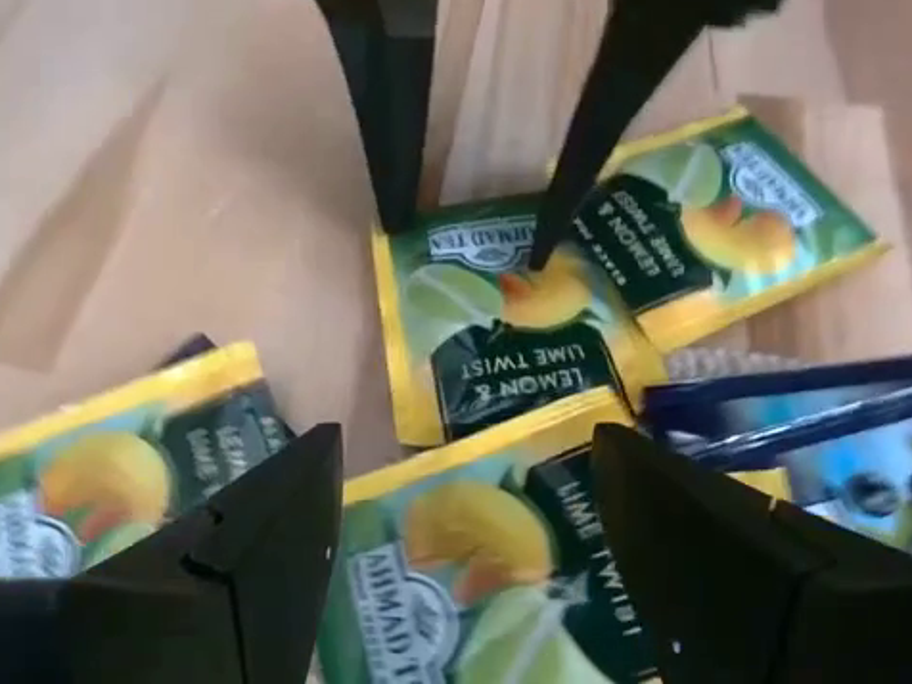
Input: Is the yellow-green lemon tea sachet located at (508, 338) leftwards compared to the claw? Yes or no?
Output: no
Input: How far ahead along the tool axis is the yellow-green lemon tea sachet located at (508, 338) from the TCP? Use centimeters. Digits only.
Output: 5.2
